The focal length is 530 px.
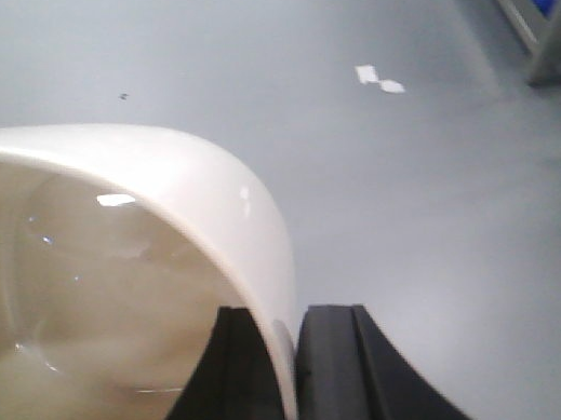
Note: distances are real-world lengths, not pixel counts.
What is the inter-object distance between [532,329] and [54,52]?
1.461 m

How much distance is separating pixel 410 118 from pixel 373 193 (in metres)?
0.272

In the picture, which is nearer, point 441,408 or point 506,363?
point 441,408

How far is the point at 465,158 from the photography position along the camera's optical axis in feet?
4.569

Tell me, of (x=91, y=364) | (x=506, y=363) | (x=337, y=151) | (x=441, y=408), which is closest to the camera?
(x=441, y=408)

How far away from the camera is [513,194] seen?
1.328m

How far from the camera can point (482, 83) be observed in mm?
1532

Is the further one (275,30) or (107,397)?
(275,30)

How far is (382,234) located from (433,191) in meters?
0.186

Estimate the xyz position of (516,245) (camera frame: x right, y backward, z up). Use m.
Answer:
(0.554, -1.256, -0.084)

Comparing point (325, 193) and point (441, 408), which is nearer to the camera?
point (441, 408)

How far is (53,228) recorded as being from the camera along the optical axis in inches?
6.88

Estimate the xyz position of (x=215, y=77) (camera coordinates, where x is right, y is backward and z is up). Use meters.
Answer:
(-0.186, -1.533, 0.383)

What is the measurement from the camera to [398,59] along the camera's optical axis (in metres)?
1.567

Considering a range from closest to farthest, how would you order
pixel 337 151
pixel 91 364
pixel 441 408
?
pixel 441 408
pixel 91 364
pixel 337 151

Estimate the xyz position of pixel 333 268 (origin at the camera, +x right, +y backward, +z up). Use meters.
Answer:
(0.123, -1.236, -0.135)

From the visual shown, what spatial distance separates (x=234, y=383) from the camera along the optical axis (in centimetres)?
9.0

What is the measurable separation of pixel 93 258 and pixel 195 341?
0.144 feet

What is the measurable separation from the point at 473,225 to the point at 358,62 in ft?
1.972

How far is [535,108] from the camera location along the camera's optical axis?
1485mm

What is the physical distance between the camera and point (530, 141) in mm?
1425

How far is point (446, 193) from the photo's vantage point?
4.364 feet

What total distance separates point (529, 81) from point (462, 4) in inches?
14.23
